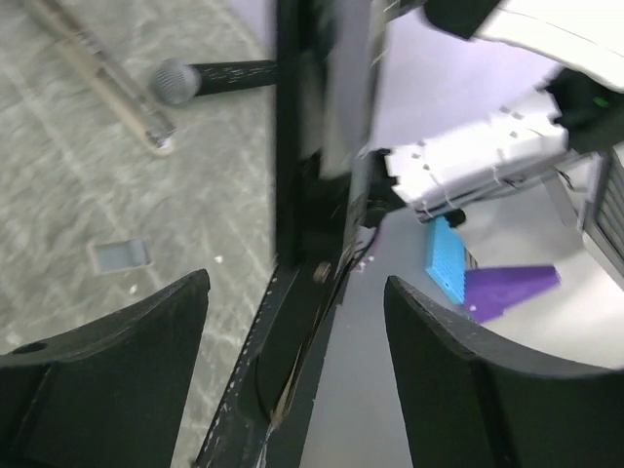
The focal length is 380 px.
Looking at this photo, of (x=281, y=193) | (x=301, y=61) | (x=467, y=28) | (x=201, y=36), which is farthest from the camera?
(x=201, y=36)

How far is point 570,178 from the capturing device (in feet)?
2.44

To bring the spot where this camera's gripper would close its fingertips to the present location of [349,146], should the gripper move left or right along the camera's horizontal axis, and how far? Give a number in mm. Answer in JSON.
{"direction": "right", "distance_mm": 21}

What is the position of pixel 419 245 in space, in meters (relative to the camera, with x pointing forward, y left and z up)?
(0.832, -0.238, -0.019)

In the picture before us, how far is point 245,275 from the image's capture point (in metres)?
0.47

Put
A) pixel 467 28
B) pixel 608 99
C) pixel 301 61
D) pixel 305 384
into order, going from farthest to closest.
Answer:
pixel 305 384 → pixel 608 99 → pixel 467 28 → pixel 301 61

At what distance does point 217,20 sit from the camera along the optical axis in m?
0.61

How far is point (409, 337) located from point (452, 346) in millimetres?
30

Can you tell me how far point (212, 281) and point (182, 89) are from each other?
0.23 meters

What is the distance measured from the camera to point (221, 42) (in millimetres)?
595

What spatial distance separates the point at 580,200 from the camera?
0.75 meters

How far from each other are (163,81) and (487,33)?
1.127 feet

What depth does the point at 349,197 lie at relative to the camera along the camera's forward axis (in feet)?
0.52

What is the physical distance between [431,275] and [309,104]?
73.3 cm

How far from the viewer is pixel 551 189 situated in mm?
775

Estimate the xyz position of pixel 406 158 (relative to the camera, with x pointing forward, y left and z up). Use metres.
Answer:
(0.485, -0.121, 0.099)

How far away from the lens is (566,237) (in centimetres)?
97.0

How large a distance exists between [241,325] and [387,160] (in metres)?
0.27

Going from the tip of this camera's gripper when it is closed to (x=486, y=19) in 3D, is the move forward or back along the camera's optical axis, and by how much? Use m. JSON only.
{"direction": "forward", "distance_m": 0.124}

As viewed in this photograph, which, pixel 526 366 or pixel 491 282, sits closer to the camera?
pixel 526 366

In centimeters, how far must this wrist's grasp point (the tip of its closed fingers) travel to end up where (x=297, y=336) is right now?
6.5

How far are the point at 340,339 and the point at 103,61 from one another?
0.44 metres

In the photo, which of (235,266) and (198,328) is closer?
(198,328)

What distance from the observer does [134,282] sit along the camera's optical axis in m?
0.37

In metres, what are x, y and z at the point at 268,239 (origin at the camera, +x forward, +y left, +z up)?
(0.514, 0.056, -0.004)

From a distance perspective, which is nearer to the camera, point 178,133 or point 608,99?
point 608,99

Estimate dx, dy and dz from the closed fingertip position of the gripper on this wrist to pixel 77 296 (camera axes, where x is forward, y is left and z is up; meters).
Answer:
(0.177, 0.195, -0.034)
